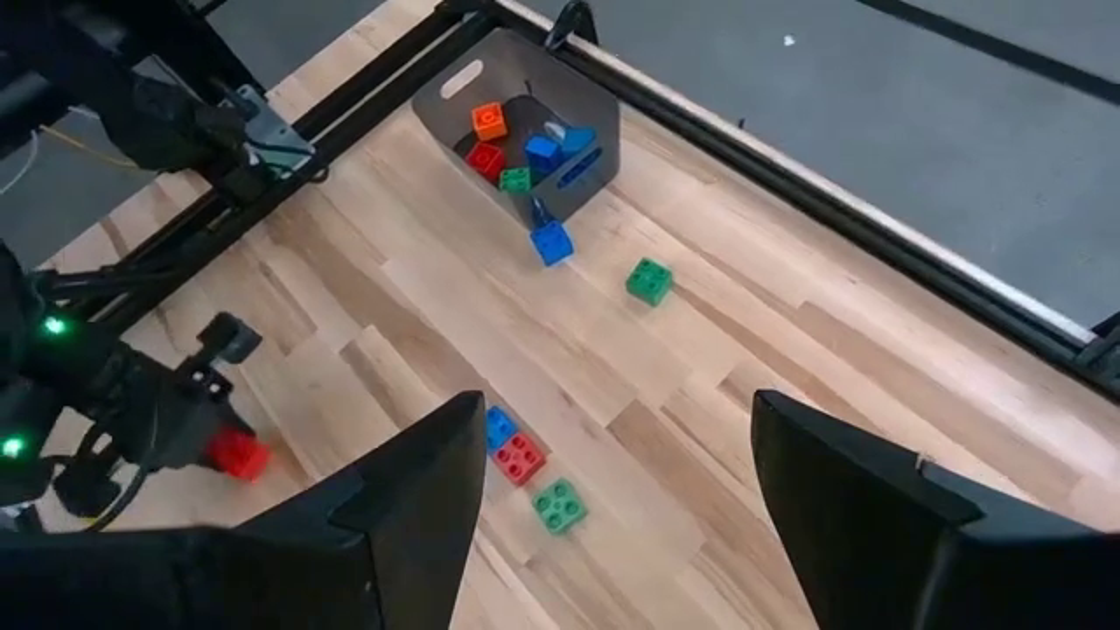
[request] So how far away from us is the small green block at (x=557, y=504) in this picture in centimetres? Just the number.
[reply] 44.7
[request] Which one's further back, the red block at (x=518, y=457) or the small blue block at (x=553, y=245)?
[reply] small blue block
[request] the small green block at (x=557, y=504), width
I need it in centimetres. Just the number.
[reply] 3.3
